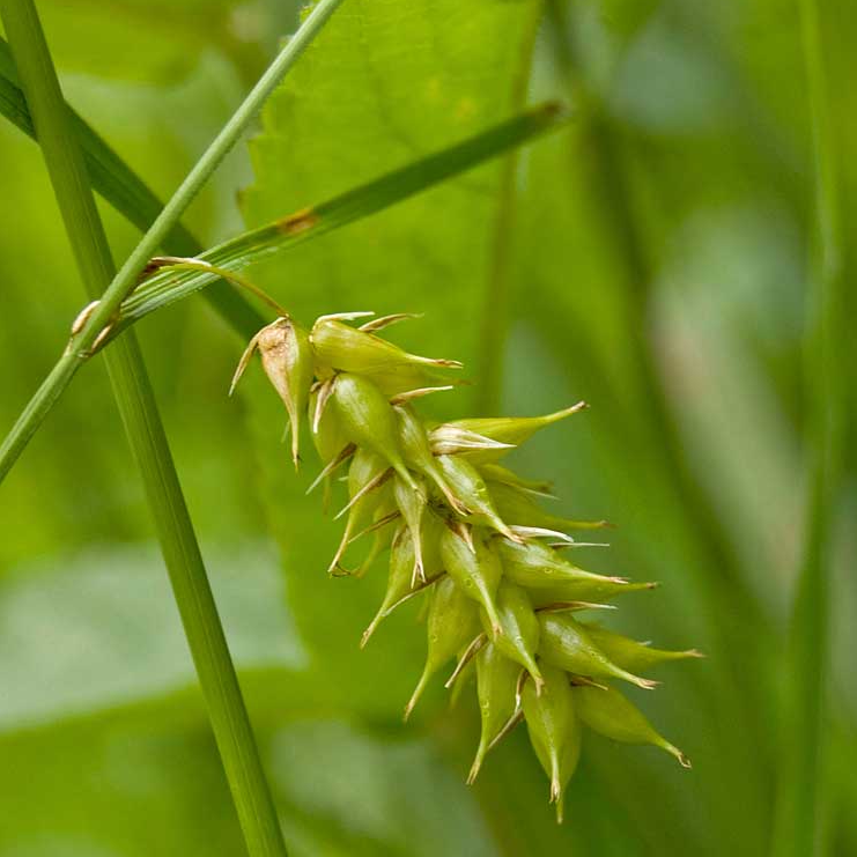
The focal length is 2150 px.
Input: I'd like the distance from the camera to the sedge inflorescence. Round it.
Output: 9 centimetres
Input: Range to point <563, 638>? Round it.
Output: 9 centimetres
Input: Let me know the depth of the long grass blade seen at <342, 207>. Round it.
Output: 10 centimetres
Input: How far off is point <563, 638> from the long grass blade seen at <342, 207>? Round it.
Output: 2 centimetres
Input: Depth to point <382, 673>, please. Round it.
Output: 14 centimetres
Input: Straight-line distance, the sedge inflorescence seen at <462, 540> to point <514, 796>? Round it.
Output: 6 centimetres
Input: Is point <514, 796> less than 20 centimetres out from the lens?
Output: yes
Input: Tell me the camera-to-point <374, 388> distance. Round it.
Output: 9 centimetres
